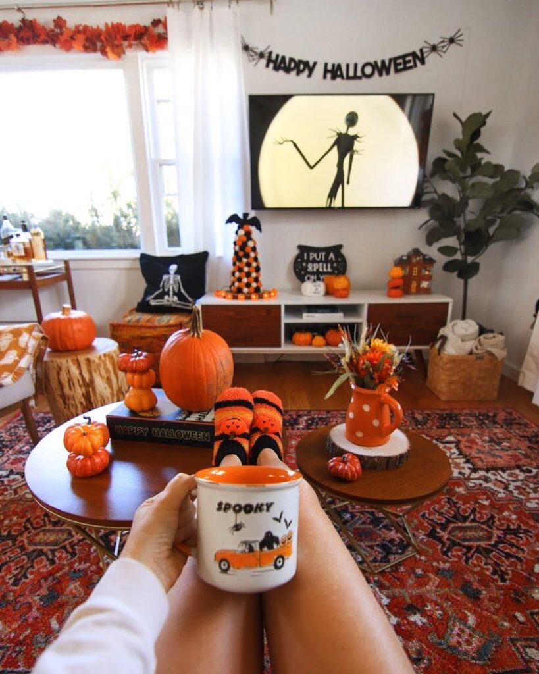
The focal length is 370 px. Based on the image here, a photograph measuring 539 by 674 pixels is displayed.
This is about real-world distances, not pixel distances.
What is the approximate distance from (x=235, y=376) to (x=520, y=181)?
222 cm

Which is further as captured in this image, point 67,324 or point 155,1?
point 155,1

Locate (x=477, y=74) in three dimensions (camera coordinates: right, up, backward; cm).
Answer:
(132, 166, -234)

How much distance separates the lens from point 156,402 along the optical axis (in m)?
1.08

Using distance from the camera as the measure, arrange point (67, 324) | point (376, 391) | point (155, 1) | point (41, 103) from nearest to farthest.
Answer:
point (376, 391)
point (67, 324)
point (155, 1)
point (41, 103)

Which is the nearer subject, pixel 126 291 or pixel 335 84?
pixel 335 84

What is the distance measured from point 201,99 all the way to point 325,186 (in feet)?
3.08

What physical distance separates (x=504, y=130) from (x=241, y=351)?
225 cm

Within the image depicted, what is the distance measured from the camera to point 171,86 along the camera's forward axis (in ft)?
7.77

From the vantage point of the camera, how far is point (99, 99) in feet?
8.45

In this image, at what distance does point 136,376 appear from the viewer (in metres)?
1.01

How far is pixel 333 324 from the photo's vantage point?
252cm

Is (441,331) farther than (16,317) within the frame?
No

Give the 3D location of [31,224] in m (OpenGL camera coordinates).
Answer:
(-1.82, 0.86, -2.82)

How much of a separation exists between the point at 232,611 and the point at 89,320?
165cm

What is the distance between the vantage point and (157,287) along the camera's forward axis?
8.32 feet

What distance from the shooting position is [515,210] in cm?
219

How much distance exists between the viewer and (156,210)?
8.86 feet

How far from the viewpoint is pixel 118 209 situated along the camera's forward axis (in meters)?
2.76

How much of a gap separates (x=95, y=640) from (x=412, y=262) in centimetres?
245

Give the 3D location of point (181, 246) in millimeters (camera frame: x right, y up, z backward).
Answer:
(-642, 659, -2678)

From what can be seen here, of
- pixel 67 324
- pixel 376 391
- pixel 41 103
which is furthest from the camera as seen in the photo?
pixel 41 103

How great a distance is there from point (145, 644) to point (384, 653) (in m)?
0.30
